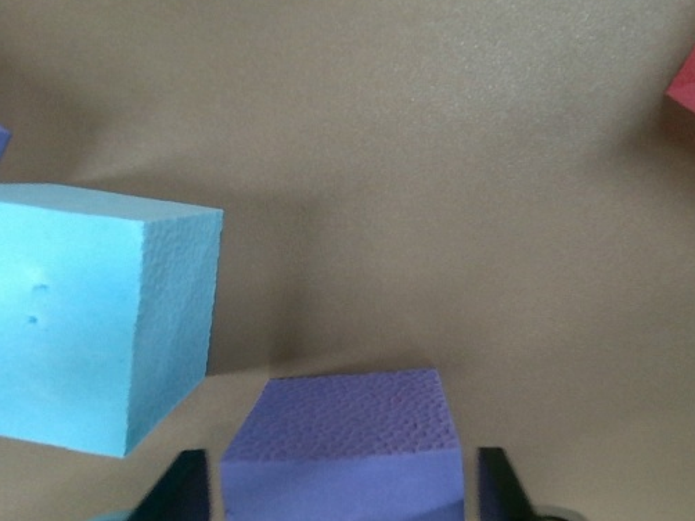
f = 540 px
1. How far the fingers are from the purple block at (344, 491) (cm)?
3.9 centimetres
